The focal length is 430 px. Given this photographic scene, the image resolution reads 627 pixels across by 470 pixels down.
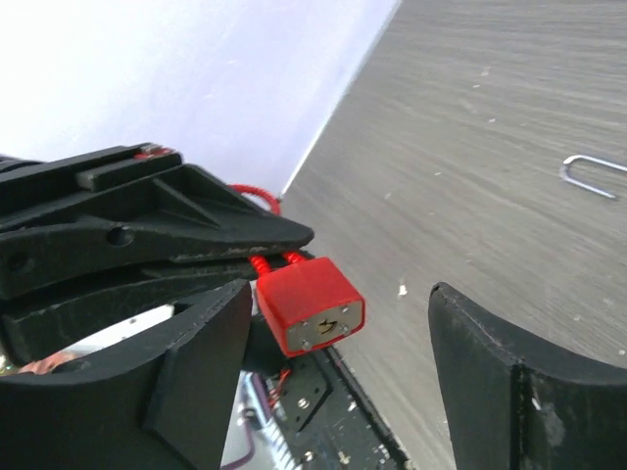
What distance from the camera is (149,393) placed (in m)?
0.076

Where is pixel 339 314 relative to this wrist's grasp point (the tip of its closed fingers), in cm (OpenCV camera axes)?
(0.1, 0.9, 0.6)

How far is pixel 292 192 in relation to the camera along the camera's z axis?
26.16 inches

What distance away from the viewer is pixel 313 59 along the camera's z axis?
0.686 m

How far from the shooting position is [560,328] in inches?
11.21

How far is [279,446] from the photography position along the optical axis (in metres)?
0.473

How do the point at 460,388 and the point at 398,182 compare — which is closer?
the point at 460,388

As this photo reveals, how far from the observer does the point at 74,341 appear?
0.174 m

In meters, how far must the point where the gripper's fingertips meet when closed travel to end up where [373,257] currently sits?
0.322

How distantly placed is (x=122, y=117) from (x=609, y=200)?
60.0 centimetres

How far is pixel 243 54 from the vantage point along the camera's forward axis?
0.642m

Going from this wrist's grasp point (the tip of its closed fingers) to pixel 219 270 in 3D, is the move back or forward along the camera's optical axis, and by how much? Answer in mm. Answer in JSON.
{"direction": "forward", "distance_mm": 38}

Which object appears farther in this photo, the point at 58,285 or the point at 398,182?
the point at 398,182

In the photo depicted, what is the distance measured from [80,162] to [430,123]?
0.374 m

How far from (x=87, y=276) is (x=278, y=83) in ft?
1.866

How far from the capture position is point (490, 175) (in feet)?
1.247

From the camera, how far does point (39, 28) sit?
0.540 m

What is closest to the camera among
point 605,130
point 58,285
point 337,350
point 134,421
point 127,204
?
point 134,421

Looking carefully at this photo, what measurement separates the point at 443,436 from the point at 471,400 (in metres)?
0.267

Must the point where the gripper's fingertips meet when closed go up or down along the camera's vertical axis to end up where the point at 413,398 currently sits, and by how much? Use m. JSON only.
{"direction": "down", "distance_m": 0.122}

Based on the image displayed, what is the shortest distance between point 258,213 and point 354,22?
1.933 feet

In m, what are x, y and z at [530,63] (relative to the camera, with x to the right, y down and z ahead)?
(0.207, -0.164, 0.388)

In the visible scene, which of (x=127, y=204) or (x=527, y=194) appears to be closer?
(x=127, y=204)

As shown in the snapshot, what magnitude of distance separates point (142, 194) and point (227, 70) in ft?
1.648

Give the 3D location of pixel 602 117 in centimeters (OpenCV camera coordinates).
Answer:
(22.7, -9.3, 31.4)

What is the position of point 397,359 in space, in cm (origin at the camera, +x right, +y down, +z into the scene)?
(7.9, 11.7, 38.9)

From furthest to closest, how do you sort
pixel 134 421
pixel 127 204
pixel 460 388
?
pixel 127 204 → pixel 460 388 → pixel 134 421
